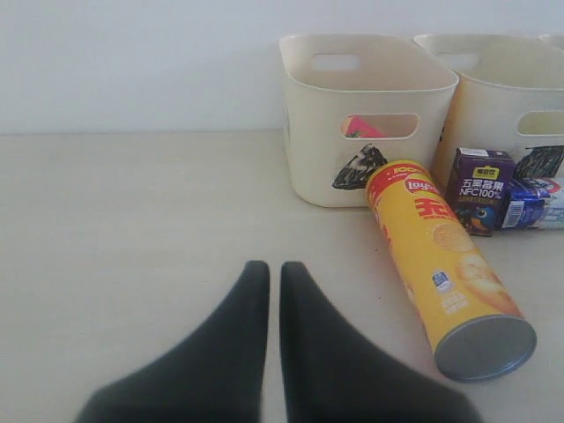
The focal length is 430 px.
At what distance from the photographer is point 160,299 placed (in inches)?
14.90

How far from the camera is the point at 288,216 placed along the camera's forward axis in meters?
0.49

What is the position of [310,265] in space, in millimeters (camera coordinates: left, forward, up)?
(-29, 417, -71)

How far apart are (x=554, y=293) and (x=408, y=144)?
7.42 inches

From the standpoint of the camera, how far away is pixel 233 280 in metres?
0.40

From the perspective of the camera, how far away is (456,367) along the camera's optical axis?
305mm

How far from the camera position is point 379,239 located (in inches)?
17.77

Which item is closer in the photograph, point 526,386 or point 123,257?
point 526,386

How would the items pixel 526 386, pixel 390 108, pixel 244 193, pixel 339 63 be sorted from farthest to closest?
pixel 339 63, pixel 244 193, pixel 390 108, pixel 526 386

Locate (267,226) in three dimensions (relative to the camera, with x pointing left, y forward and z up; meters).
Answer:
(0.014, 0.470, -0.037)

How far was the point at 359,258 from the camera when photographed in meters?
0.42

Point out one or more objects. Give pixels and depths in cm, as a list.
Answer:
- yellow chip tube (445, 270): 31.6 cm
- dark purple carton (480, 186): 43.3 cm

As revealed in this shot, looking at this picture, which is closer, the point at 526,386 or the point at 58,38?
the point at 526,386

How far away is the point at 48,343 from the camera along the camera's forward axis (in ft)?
1.11

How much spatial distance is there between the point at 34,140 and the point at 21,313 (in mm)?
365

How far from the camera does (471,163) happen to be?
425 millimetres

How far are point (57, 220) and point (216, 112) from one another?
283 millimetres

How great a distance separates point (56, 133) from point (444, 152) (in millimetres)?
556
